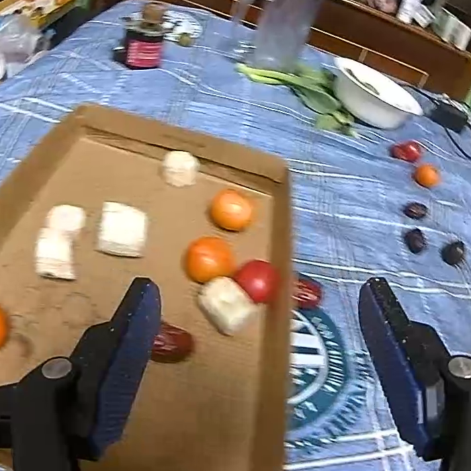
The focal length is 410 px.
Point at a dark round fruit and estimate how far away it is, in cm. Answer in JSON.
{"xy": [454, 253], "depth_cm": 39.1}
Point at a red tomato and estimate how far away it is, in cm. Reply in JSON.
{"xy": [256, 277], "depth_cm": 27.4}
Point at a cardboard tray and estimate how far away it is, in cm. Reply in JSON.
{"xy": [200, 453], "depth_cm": 18.8}
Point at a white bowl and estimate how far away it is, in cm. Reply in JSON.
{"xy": [383, 108], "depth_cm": 55.8}
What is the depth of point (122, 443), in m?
0.178
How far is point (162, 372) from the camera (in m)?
0.220
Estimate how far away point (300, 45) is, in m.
0.601
